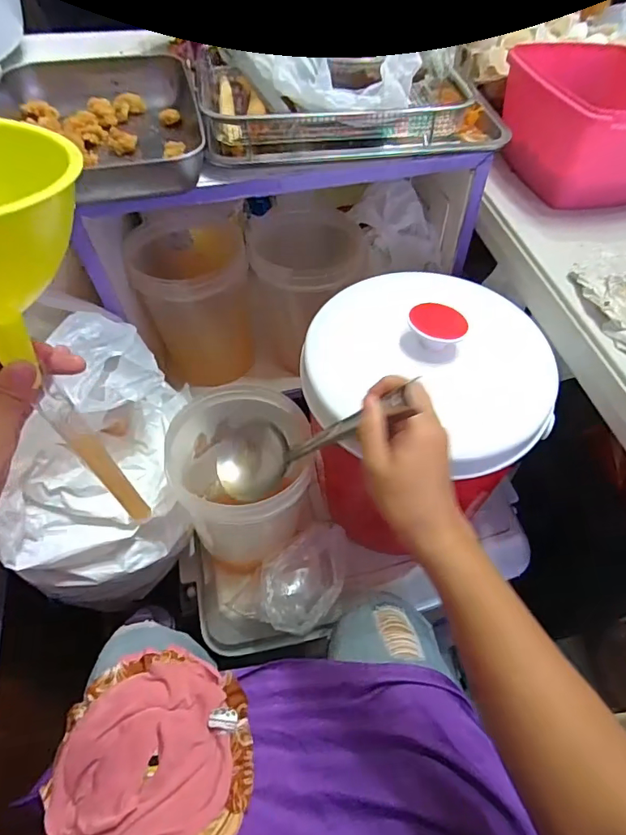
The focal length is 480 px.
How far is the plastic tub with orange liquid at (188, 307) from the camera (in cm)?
76.9
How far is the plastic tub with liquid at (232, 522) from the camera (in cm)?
61.8
